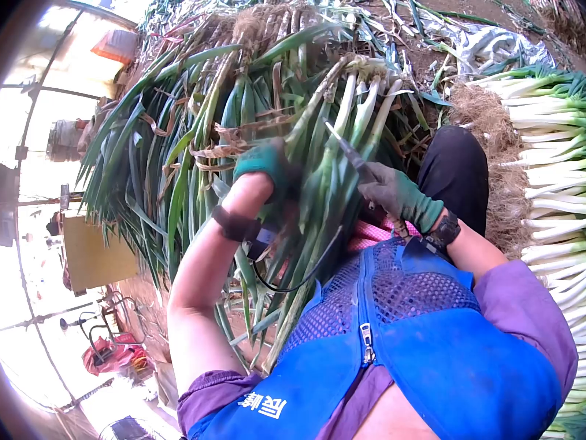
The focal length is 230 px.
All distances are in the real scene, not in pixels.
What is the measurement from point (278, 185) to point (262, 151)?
131 mm

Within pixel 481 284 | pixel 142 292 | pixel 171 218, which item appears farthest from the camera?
pixel 142 292

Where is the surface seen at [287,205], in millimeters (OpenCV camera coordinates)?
(-12, -31, 476)

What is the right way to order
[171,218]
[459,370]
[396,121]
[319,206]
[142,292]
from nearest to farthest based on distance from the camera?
[459,370] < [319,206] < [171,218] < [396,121] < [142,292]

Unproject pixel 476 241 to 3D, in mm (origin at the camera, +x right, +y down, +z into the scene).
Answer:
(292, 32, 272)

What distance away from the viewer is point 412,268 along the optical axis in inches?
9.57

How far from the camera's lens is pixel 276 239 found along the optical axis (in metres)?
0.448

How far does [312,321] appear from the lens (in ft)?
0.834

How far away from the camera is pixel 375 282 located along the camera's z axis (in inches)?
9.84

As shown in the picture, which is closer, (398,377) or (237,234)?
(398,377)

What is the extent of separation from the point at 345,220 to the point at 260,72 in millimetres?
450

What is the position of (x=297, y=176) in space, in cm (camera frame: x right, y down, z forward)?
(0.8, -9.2, 48.0)

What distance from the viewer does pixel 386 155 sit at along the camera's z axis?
575mm

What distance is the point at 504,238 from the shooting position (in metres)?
0.482

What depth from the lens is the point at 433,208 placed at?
1.006 feet

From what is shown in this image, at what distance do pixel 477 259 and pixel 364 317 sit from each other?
23.0cm

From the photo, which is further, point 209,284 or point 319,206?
point 319,206

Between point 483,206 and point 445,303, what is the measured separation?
303mm

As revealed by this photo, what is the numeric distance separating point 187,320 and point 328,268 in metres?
0.280

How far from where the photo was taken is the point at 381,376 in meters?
0.147

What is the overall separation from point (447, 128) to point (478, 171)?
0.359 feet

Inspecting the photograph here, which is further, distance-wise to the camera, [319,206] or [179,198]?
[179,198]

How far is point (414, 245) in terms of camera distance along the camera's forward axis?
0.283 m
